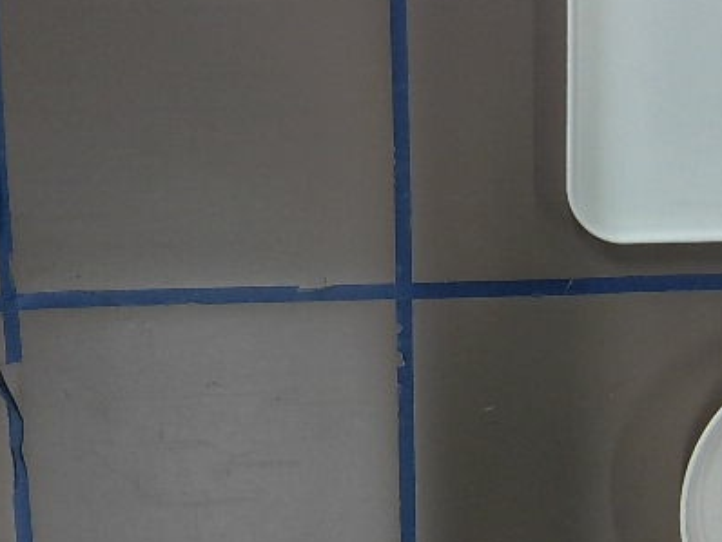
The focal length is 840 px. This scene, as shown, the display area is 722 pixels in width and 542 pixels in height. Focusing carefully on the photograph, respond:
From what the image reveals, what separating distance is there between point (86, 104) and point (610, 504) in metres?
0.401

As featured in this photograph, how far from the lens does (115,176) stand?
1.684 ft

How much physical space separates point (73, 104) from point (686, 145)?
36.4 cm

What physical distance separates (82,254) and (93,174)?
0.048 meters

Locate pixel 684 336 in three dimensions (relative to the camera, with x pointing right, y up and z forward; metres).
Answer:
(0.197, -0.040, 0.507)

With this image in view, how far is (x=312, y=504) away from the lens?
0.514 metres

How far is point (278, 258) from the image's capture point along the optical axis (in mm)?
512

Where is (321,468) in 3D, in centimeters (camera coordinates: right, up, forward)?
(-2.4, -12.2, 51.4)

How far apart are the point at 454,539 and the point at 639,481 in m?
0.120

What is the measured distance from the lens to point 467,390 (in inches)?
20.10

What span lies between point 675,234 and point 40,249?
38.0 cm

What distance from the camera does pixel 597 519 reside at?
510 mm

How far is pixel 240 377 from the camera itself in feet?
1.686

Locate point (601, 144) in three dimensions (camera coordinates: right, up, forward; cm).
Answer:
(14.2, 7.5, 50.3)

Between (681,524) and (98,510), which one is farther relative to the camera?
(98,510)

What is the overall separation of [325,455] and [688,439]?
0.224 m

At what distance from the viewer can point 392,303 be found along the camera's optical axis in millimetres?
511

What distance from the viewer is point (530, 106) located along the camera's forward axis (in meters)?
0.506

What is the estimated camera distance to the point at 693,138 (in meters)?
0.502
